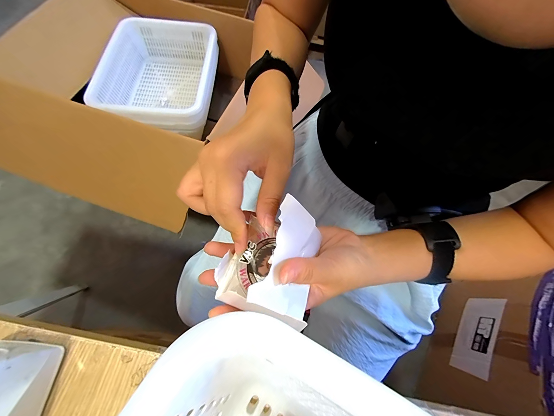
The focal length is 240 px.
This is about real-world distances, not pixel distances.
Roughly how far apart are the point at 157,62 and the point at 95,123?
0.40 meters

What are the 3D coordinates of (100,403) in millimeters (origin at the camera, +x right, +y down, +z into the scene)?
(-130, 144, 175)

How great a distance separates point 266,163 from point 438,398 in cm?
82.8

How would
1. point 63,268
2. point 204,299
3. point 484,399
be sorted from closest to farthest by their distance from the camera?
point 204,299 → point 484,399 → point 63,268

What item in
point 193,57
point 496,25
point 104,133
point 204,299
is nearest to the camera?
point 496,25

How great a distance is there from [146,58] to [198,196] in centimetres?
79.1

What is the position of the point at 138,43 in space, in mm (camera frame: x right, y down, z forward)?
(-414, -494, 711)

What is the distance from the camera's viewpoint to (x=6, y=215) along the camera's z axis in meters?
1.05

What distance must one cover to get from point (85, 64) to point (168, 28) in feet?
1.11

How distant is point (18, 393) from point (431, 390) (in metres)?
0.89

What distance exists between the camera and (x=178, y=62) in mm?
763

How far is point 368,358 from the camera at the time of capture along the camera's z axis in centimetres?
35.4

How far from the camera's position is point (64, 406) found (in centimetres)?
17.4

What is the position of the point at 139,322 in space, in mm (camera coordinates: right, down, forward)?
(-511, 424, 881)

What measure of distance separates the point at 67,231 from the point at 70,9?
0.78 meters

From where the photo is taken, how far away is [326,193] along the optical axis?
344 mm

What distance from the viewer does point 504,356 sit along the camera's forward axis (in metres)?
0.55

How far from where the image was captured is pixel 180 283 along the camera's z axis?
0.51m

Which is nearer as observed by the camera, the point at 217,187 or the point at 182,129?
the point at 217,187

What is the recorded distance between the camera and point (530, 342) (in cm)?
51.8

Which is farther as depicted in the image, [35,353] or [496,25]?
[35,353]

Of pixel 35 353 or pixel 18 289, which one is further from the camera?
pixel 18 289

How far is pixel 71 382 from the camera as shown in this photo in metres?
0.18
